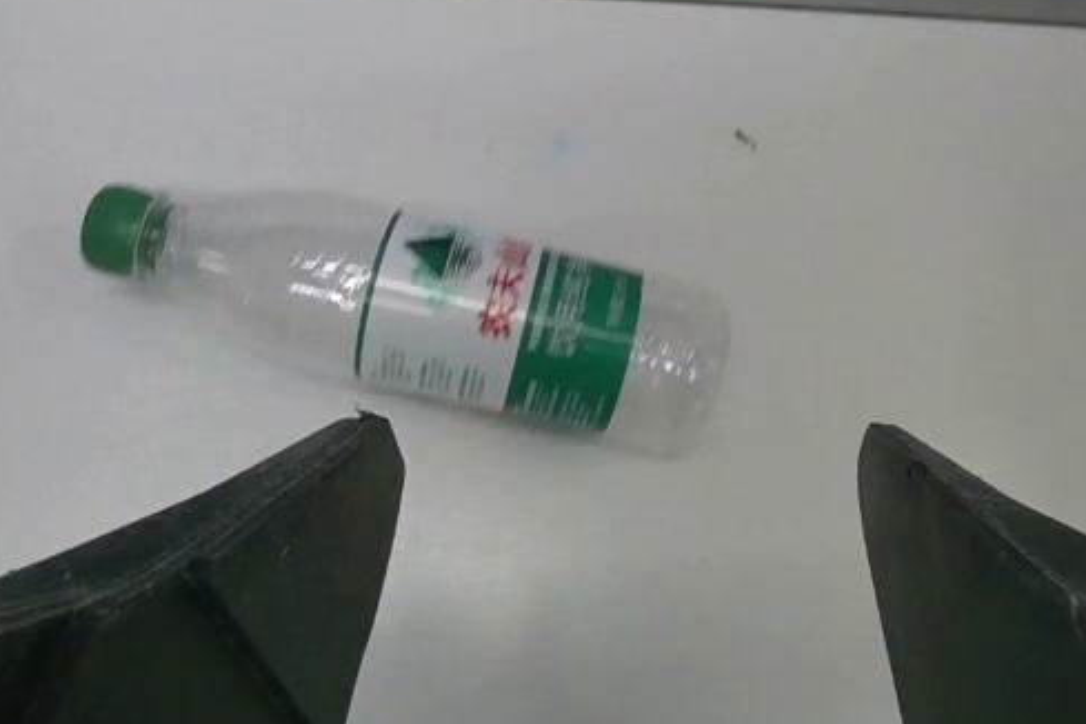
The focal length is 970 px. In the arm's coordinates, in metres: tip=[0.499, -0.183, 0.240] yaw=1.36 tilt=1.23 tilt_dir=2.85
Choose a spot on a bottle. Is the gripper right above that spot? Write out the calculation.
Bottle: at (396, 298)
Going straight down, the gripper lands at: (513, 571)
Gap right in the picture ≈ -0.048 m
Gap up in the picture ≈ 0.077 m
Picture right, in the arm's axes = (cos(yaw), sin(yaw)) = (cos(1.36), sin(1.36)) = (0.209, 0.978)
Picture up, in the arm's axes = (-sin(yaw), cos(yaw)) = (-0.978, 0.209)
Move = gap right × picture right + gap up × picture up = -0.048 × (0.209, 0.978) + 0.077 × (-0.978, 0.209) = (-0.085, -0.031) m
Goal = tip + move = (0.499, -0.183) + (-0.085, -0.031) = (0.414, -0.214) m
Length of the move = √((-0.085)² + (-0.031)²) = 0.090 m
Lined up (within 0.02 m)? 0.090 ≥ 0.02, so no
